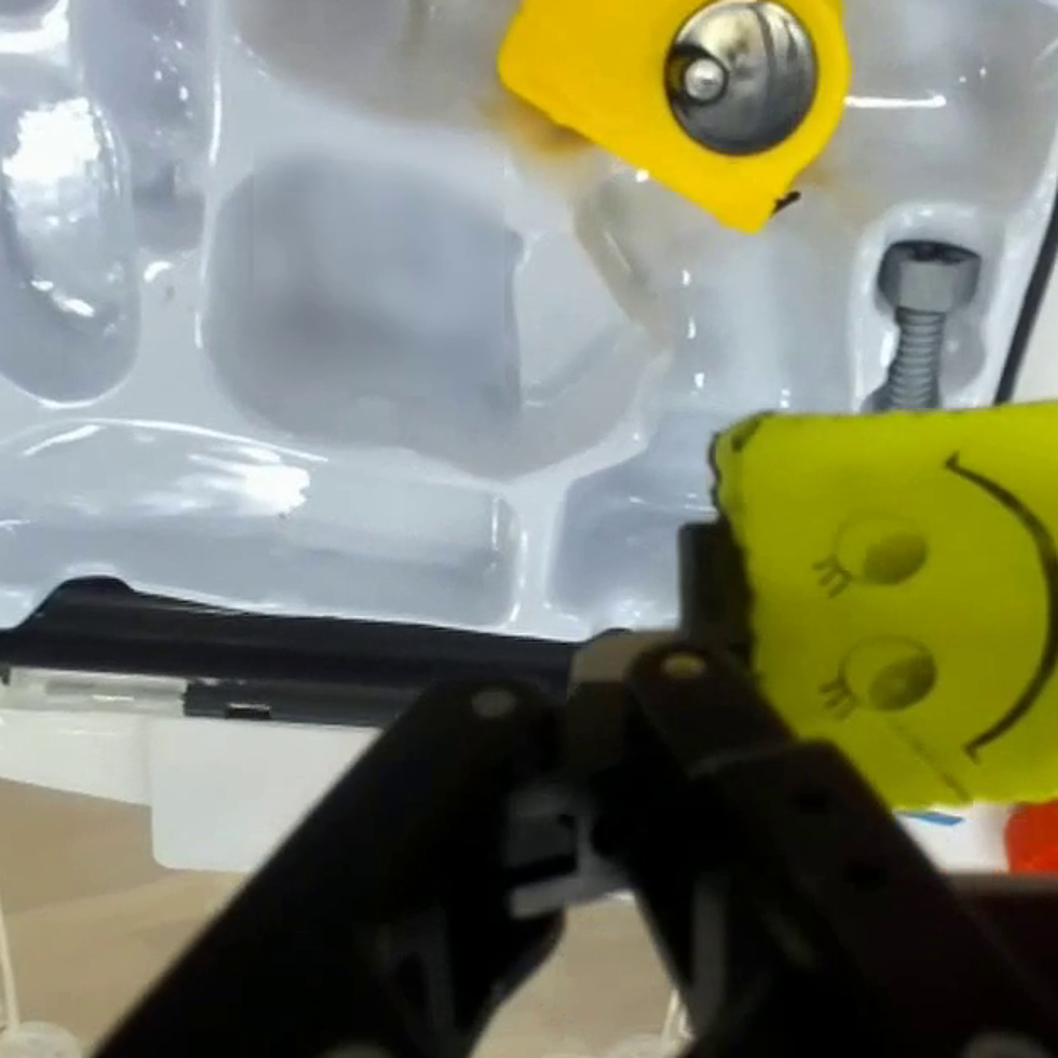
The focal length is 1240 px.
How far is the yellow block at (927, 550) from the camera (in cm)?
15.5
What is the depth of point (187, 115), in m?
0.24
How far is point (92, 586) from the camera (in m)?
0.29
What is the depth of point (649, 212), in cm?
27.6
